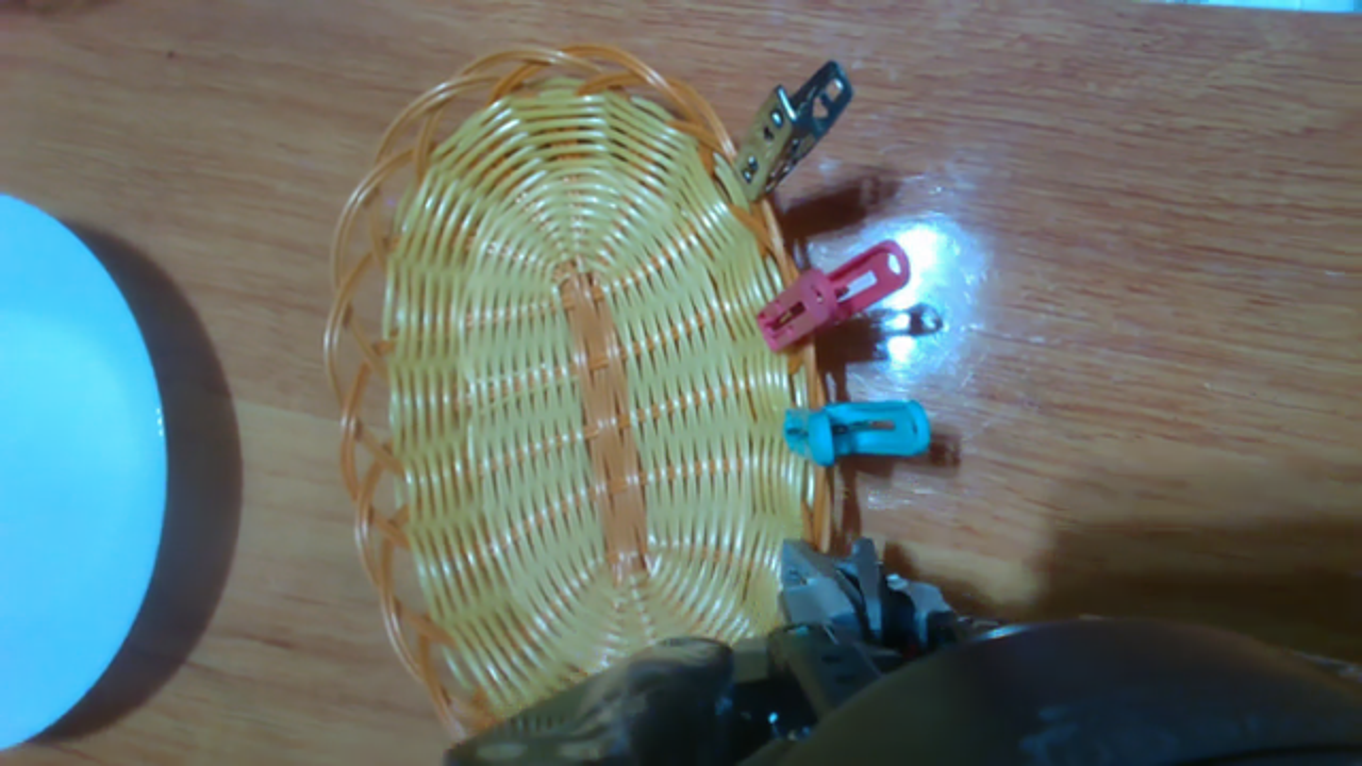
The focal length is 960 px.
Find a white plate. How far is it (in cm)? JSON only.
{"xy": [81, 435], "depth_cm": 36.7}
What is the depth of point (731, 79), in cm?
30.6
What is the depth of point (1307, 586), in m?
0.26
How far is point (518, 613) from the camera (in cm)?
30.5
